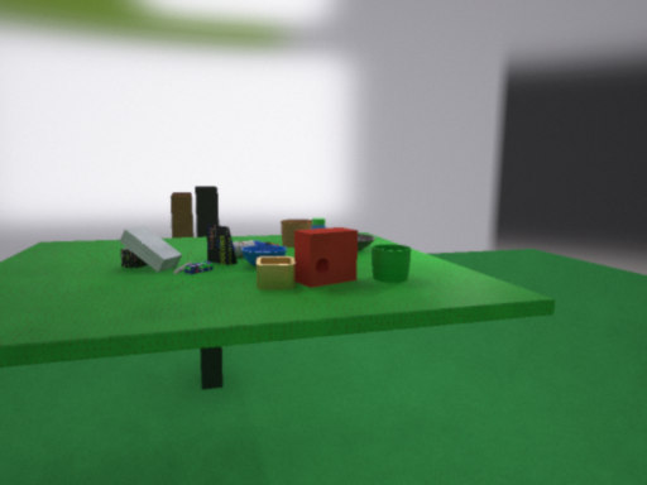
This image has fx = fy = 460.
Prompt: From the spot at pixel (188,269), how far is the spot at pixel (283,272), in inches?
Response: roughly 9.8 inches

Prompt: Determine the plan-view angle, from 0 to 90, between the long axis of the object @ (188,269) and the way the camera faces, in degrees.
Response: roughly 36 deg

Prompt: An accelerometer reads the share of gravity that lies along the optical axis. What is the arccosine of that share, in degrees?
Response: roughly 81 deg

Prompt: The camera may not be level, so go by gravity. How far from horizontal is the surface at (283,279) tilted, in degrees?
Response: roughly 90 deg

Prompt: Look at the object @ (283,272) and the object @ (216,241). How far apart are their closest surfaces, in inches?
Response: roughly 6.7 inches

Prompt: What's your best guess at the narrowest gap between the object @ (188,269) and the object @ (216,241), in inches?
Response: roughly 2.4 inches

